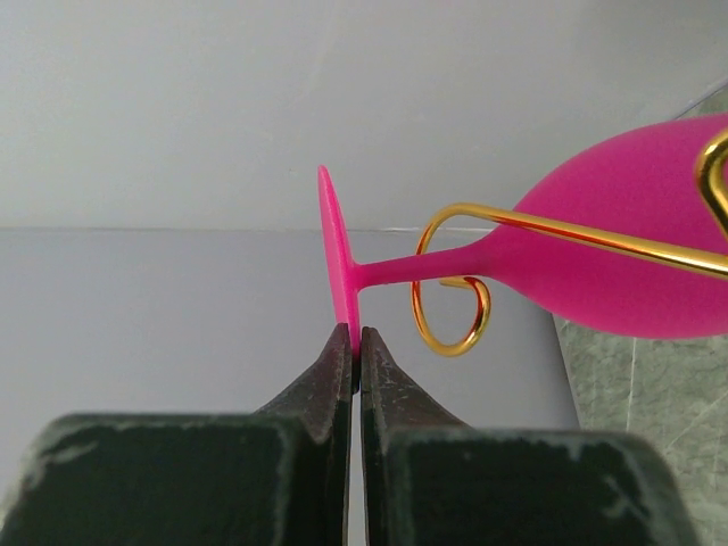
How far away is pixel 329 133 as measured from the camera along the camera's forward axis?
1.111 feet

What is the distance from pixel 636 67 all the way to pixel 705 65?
0.168 ft

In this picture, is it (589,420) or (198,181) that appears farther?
(589,420)

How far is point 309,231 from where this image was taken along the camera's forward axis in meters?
0.477

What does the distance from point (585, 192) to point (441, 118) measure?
22.3 centimetres

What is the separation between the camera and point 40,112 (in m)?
0.280

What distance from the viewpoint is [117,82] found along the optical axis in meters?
0.266

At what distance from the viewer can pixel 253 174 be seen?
37.3 cm

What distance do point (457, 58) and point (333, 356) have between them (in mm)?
246

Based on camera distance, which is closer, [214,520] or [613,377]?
[214,520]

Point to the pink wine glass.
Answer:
(623, 188)

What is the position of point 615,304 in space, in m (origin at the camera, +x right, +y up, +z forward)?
(0.078, -0.009, 0.136)

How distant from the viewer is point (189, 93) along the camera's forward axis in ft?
0.921

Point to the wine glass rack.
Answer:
(455, 286)

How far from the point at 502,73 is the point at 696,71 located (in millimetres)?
149

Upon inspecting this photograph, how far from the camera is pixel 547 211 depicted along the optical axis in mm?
144

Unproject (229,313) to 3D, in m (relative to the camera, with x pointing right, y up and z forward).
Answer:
(-0.127, -0.036, 0.422)

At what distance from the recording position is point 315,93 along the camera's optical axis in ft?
0.974

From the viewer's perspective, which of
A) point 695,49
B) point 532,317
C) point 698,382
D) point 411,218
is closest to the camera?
point 695,49
